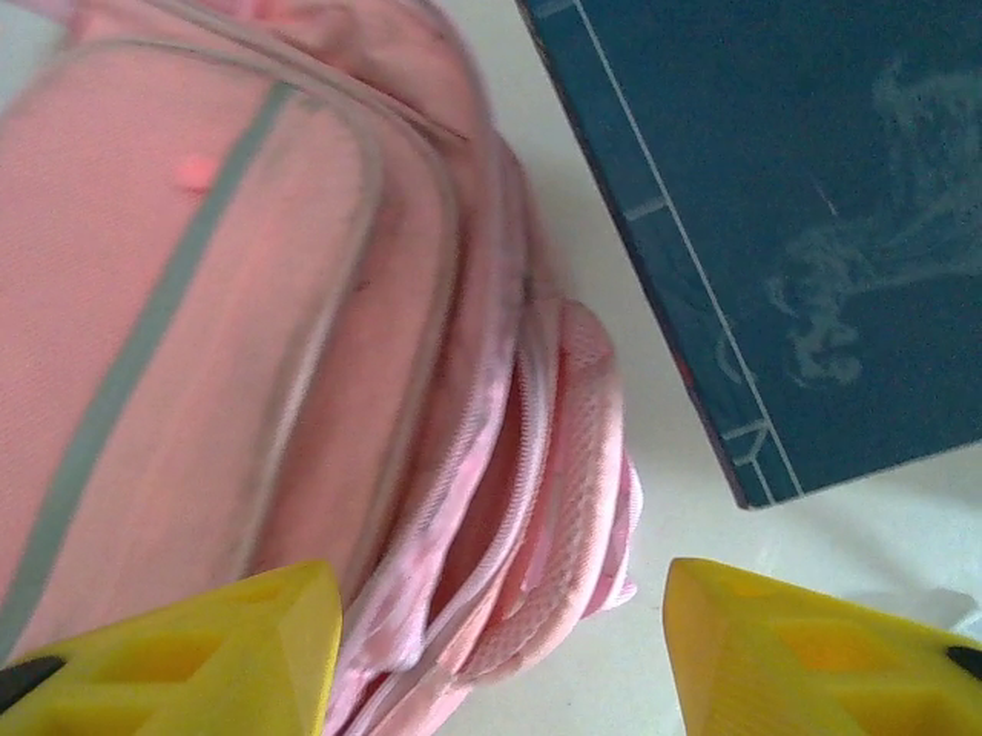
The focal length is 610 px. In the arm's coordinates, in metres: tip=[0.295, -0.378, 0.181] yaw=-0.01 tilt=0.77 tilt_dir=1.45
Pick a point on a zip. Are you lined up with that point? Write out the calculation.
Zip: at (525, 462)
Where the gripper would land, going straight down: (470, 577)
Gap right in the picture: about 0.017 m
Gap up in the picture: about 0.034 m
Picture right, in the arm's axes = (cos(yaw), sin(yaw)) = (cos(-0.01), sin(-0.01)) = (1.000, -0.010)
Picture up, in the arm's axes = (-sin(yaw), cos(yaw)) = (0.010, 1.000)
Move = gap right * picture right + gap up * picture up = 0.017 * (1.000, -0.010) + 0.034 * (0.010, 1.000) = (0.017, 0.034) m
Goal = tip + move = (0.295, -0.378) + (0.017, 0.034) = (0.312, -0.344) m
Distance to move = sqrt(0.017^2 + 0.034^2) = 0.038 m
Lined up (within 0.02 m)? 0.038 >= 0.02, so no
